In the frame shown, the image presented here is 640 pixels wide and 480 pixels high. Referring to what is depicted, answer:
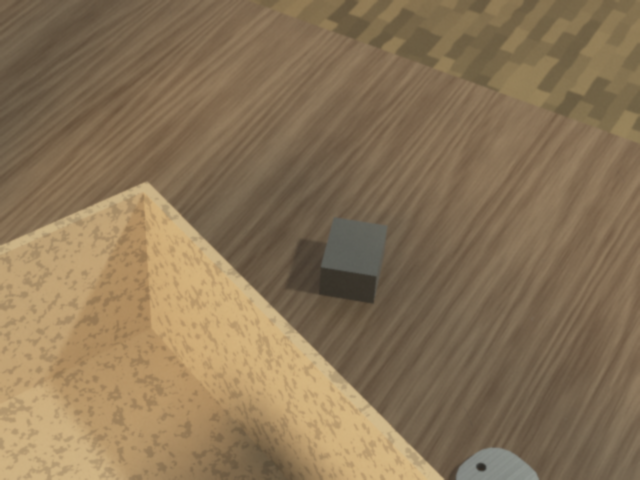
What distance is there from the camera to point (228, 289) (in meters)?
0.45

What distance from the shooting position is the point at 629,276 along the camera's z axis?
562mm

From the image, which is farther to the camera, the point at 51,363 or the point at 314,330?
the point at 314,330

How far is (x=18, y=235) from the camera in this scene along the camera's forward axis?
563mm

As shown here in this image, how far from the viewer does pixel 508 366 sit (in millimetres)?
522

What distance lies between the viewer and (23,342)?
1.578ft

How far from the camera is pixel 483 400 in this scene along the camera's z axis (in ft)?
1.67

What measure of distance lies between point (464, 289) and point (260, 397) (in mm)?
125

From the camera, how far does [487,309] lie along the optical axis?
0.54 metres

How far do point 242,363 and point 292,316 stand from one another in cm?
7.4

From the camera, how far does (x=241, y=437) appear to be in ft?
1.60

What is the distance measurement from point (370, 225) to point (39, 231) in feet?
0.50

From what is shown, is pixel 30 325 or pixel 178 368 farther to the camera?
pixel 178 368

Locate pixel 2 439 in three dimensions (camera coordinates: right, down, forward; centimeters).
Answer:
(-11.5, 7.2, 48.1)

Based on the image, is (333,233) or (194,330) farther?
(333,233)

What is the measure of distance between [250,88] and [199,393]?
196 millimetres

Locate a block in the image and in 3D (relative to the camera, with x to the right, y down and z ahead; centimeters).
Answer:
(353, 260), at (1.4, 0.8, 53.8)

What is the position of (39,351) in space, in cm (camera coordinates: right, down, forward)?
(-10.4, 4.1, 48.9)
